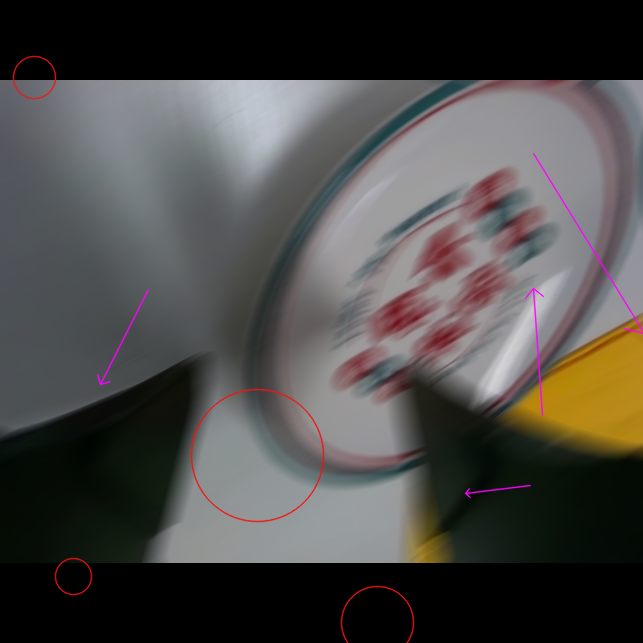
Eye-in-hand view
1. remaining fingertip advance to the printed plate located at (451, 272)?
5.8cm ahead.
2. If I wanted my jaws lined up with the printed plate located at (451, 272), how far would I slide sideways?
That's 7.1cm to the right.
